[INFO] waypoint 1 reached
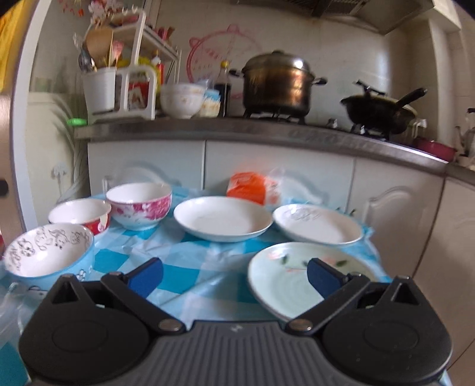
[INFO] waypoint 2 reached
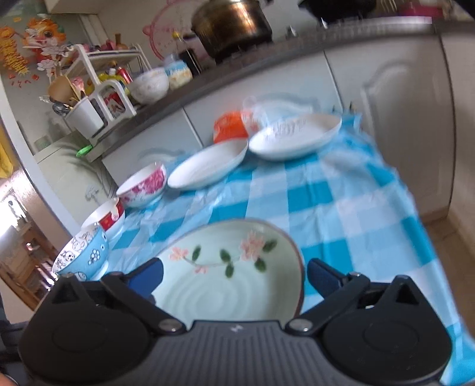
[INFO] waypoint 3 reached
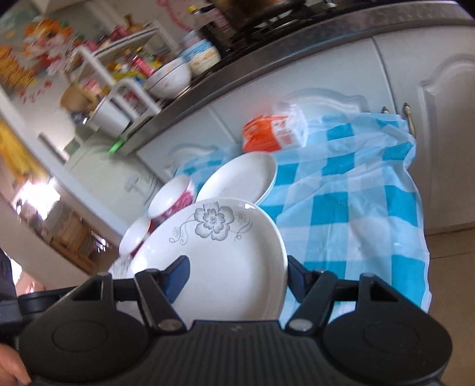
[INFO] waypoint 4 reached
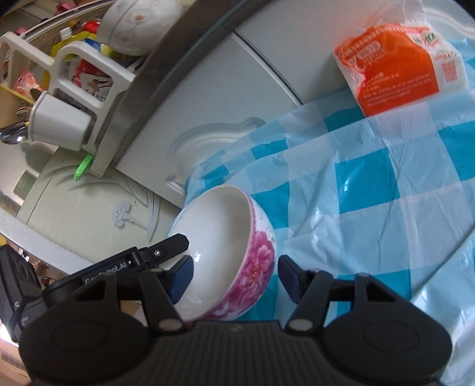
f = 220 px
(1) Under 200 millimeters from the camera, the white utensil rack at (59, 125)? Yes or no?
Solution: No.
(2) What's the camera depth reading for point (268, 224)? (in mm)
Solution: 155
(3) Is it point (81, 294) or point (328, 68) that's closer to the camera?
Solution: point (81, 294)
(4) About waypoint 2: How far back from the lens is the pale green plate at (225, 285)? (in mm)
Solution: 177
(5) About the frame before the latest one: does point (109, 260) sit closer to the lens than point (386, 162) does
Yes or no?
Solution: No.
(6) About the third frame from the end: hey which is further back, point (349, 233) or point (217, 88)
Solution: point (217, 88)
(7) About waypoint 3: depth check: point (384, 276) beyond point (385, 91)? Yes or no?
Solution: No.
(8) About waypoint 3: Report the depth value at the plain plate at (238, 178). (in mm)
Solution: 474
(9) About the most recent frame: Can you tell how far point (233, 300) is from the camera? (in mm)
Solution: 139
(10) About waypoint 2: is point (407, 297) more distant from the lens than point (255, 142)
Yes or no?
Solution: No.
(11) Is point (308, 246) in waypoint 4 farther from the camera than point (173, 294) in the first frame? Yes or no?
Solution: No.
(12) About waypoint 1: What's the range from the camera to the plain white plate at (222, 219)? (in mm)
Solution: 443
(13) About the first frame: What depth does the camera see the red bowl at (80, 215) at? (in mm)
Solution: 326
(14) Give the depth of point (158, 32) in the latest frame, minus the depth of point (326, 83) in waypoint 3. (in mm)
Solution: -157
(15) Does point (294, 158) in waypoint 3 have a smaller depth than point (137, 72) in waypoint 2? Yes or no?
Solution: Yes.
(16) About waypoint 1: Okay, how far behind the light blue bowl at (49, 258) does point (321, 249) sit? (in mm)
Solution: 113
